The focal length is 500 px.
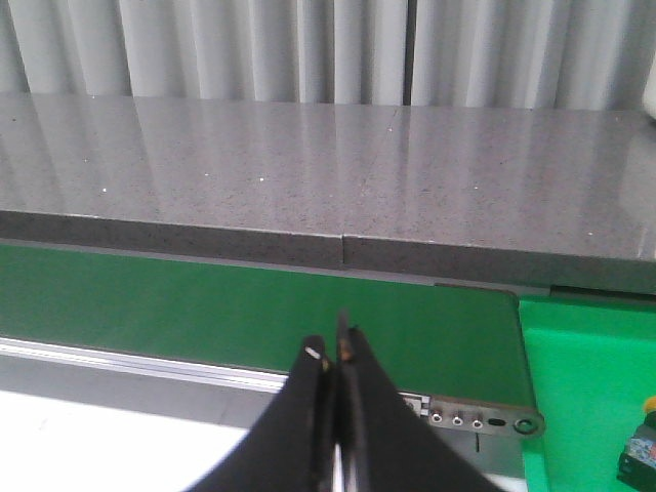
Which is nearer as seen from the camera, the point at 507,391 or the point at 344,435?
the point at 344,435

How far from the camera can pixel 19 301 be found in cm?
49.9

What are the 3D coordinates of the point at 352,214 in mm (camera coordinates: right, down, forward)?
(33, -23, 605)

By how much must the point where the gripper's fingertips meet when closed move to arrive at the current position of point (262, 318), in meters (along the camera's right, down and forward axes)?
(-0.060, 0.046, 0.352)

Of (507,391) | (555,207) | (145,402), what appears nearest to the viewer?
(507,391)

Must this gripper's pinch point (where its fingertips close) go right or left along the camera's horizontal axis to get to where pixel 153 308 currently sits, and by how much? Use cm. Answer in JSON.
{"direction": "left", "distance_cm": 16.8}

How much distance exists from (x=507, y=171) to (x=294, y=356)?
1.518 ft

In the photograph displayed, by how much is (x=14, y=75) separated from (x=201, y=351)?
4.023 ft

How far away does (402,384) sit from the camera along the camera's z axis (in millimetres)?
391

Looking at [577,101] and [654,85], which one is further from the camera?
[577,101]

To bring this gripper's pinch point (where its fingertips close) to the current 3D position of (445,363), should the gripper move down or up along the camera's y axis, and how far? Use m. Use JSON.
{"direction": "down", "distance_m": 0.073}

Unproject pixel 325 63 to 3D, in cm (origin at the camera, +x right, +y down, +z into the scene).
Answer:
(0.2, -38.6, 114.2)

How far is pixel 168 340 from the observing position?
44.3 cm

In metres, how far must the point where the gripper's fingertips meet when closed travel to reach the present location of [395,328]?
0.343

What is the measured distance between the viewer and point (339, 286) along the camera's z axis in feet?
1.670

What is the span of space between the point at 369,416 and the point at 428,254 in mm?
477

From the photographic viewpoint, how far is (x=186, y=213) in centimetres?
61.8

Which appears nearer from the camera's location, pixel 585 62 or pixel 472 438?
pixel 472 438

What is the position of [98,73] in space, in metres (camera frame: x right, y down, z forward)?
(-0.549, -0.391, 1.239)

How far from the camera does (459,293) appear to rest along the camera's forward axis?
493mm

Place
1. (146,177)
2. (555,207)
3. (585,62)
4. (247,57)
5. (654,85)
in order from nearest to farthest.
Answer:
(555,207)
(146,177)
(654,85)
(585,62)
(247,57)

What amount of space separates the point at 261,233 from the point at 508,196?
31.9 cm

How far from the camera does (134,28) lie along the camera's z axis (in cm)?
115.3

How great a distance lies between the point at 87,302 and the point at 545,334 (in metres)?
0.472

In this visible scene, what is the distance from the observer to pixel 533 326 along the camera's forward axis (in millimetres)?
550

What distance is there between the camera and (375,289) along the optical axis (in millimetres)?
502

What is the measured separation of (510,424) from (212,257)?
0.372 meters
